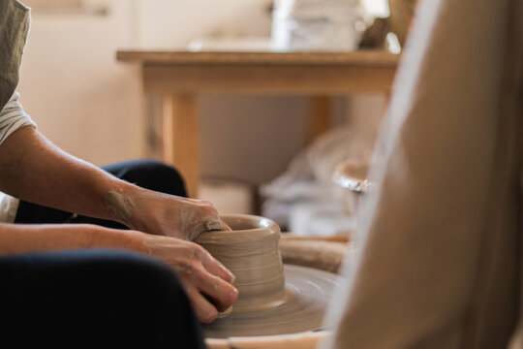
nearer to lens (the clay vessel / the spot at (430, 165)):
The spot at (430, 165).
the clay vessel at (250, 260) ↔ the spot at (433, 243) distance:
14 inches.
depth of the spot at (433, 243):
42 inches.
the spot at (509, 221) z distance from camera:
43 inches.
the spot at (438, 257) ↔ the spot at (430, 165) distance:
4 inches.
